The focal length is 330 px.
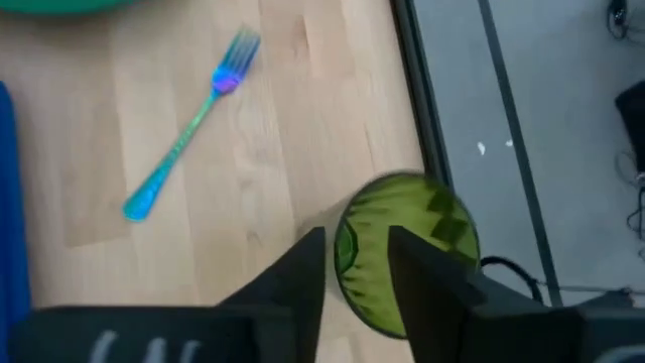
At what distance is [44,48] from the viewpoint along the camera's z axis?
0.273 meters

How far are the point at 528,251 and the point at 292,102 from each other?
5.032 ft

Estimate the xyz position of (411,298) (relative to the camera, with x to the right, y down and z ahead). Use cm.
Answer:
(2.2, 3.0, 8.3)

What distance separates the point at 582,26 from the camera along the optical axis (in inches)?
73.33

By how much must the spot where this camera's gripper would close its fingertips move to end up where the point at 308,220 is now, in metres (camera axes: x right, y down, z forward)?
(-0.026, 0.017, 0.211)

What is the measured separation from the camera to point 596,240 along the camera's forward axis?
160.4cm

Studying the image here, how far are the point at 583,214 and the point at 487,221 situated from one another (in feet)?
1.989

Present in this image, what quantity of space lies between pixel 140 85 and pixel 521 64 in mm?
1876

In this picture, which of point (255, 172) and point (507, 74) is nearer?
point (255, 172)

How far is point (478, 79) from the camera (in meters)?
1.551

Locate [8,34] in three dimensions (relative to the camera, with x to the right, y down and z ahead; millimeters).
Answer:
(-260, -123, 267)

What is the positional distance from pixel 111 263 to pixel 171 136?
11.8cm

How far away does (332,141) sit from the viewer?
34.0 centimetres

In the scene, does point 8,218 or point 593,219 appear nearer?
point 8,218

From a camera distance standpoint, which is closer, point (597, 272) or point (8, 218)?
point (8, 218)

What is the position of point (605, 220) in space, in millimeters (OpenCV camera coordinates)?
(1436, 187, 1650)

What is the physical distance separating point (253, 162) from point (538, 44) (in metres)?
1.991

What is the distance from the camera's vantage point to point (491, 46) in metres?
1.610

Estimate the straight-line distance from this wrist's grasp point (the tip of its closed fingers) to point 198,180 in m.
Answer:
0.225

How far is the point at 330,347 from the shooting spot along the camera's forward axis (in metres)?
0.306

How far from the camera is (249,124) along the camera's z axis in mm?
317

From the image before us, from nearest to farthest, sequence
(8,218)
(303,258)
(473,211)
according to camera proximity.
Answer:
(303,258) < (8,218) < (473,211)

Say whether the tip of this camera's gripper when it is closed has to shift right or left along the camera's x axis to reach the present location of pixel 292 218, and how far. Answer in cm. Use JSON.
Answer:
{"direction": "left", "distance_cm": 4.1}

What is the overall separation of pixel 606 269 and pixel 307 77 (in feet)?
6.407

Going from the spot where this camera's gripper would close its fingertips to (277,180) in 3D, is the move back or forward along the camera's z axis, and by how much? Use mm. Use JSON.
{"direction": "forward", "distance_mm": 208}

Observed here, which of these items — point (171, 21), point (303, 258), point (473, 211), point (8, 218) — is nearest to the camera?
point (303, 258)

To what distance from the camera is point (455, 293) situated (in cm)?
6.2
